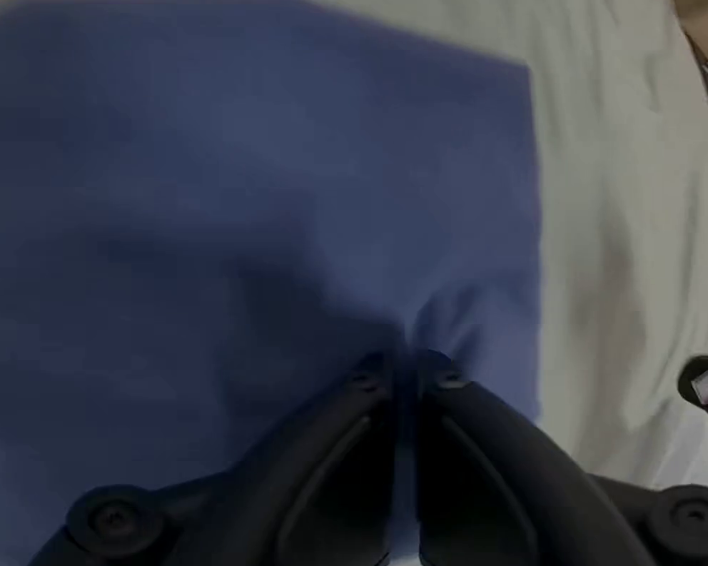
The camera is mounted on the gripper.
Q: Does the camera see point x=692, y=98 from a shorter distance than point x=664, y=474? Reply YES or NO.
A: NO
Q: Point x=664, y=474 and point x=469, y=429: distance?
A: 36 cm
Q: how far away is point x=61, y=302 from point x=265, y=155
A: 8 cm
Q: What's the depth to point x=629, y=366?
A: 26 cm
Q: How far does point x=430, y=267 lie from the point of view of this shot?
A: 16 cm
Q: How far is point x=430, y=267 away from point x=692, y=98?
A: 59 cm
Q: Please determine whether point x=469, y=429 is closer to the camera than point x=61, y=302. Reply YES or NO.
A: YES
Q: Compute the depth of point x=265, y=155 in camera coordinates.
A: 13 cm
